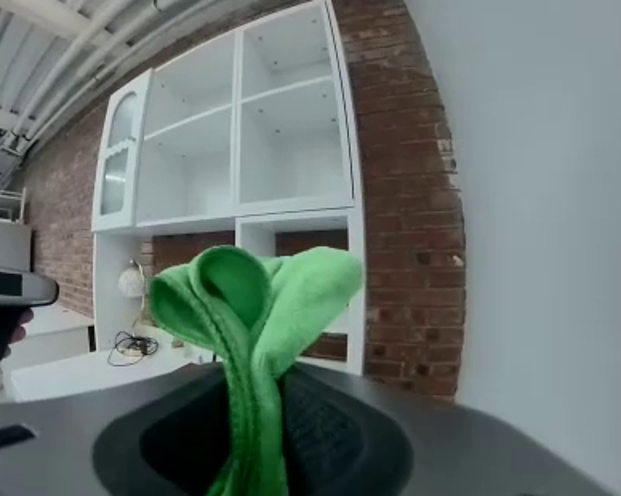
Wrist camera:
Please report the distance between the lens and the cloth near (252, 316). (Unit: mm) Answer in JSON. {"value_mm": 99}
Next: the point at (461, 367) or the point at (364, 61), which is closer to the camera? Answer in JSON. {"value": "point at (461, 367)"}
The point at (72, 58) — depth? (Unit: mm) Answer in JSON. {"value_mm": 872}
Tell me whether the point at (154, 181) is closer to the camera than the point at (335, 408). Answer in JSON. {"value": false}
depth from camera for the point at (360, 106)
(Unit: mm) Answer in JSON. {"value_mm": 809}
How much distance lies between the cloth near (252, 316) and the point at (461, 367), point to point? (Unit: mm) Answer in JSON. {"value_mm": 859}
Please compute the straight-line distance between the point at (336, 144) and the point at (154, 181). (Unit: mm) Answer in JSON. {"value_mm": 664}
Work out how far the point at (336, 144) is from the camera's viewpoint. (Unit: mm) Answer in JSON. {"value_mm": 766}
